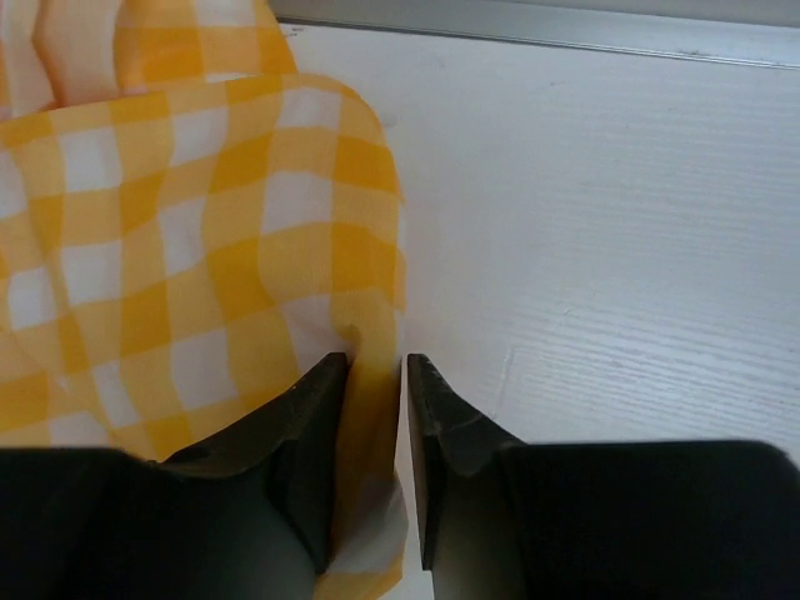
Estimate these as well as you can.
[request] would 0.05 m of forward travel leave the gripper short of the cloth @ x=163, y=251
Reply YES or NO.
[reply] YES
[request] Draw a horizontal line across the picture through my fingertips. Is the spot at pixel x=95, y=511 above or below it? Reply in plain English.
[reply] The spot at pixel x=95, y=511 appears below the fingertips in the picture.
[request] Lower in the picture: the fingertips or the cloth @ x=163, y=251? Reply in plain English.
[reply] The fingertips are lower in the picture.
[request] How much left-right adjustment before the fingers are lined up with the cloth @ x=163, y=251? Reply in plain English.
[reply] That's 0.092 m left.
